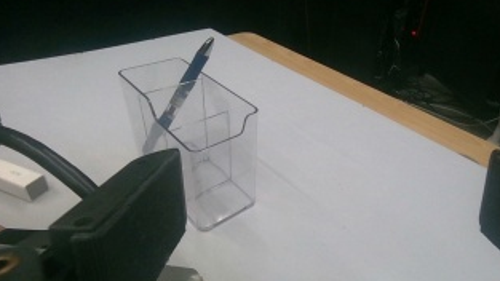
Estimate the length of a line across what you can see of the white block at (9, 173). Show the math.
Real size ~ 2.4 cm
Edges: (3, 190), (14, 163)
Size in pixels = sqrt((14 - 3)**2 + (190 - 163)**2) = 29 px
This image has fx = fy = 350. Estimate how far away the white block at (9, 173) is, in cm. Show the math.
Depth = focal length * real size / size in pixels = 350 * 2.4 / 29 = 29.0 cm
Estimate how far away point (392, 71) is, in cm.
212.4
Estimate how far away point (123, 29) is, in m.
0.989
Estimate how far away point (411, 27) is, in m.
2.177
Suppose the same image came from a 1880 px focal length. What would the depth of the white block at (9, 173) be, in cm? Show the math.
Depth = focal length * real size / size in pixels = 1880 * 2.4 / 29 = 155.6 cm
